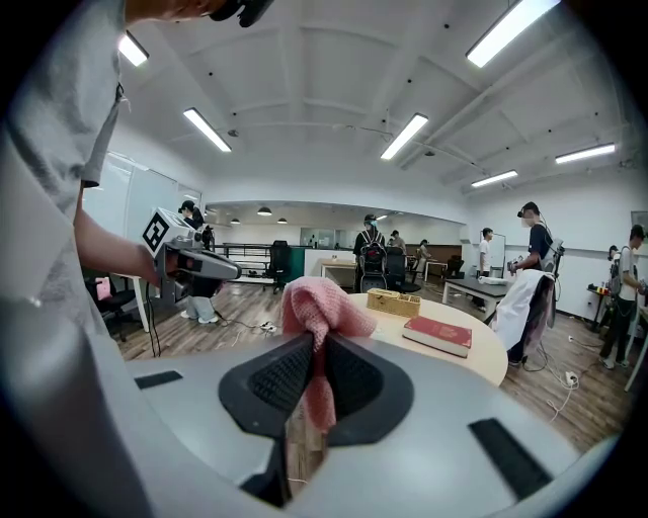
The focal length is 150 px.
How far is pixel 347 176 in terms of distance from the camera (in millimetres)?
3606

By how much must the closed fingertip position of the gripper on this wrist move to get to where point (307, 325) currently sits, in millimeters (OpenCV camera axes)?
(-5, -3, 1)

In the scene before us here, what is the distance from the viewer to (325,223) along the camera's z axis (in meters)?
5.103

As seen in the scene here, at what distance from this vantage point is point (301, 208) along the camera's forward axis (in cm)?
497.7

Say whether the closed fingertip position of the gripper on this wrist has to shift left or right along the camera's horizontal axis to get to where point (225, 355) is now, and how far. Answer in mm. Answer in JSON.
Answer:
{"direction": "left", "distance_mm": 40}

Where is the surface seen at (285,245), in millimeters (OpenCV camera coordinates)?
(-927, -286, 3612)

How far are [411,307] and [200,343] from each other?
203.7 centimetres

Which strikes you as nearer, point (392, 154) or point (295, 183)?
point (392, 154)

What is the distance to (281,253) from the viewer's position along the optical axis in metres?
3.555

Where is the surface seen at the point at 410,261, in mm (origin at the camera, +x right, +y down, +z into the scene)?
(3331, 166, 5406)

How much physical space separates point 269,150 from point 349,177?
2171mm

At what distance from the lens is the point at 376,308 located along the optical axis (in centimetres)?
87.5

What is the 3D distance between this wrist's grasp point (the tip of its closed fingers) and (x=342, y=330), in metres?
0.021

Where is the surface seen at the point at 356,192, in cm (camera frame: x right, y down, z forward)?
(84.8, -164.2, 367.8)

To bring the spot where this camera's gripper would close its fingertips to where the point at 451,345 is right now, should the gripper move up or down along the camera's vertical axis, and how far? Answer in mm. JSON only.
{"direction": "down", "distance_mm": 276}

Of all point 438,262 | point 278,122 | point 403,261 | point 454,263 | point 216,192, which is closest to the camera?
point 278,122

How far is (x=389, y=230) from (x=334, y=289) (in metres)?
5.953

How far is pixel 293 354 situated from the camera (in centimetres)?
7.7

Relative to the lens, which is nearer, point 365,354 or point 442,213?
point 365,354

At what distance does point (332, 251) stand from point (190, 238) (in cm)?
345.4

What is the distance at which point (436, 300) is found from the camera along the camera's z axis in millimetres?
2980

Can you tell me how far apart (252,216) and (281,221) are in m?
1.046

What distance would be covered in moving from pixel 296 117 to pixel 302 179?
55.57 inches

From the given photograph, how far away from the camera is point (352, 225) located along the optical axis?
5.222 meters

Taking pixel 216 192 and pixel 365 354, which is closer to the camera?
pixel 365 354

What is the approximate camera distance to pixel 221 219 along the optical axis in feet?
15.684

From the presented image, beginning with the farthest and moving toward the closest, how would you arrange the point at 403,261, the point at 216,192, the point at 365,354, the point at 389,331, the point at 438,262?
the point at 438,262 > the point at 216,192 > the point at 403,261 > the point at 389,331 > the point at 365,354
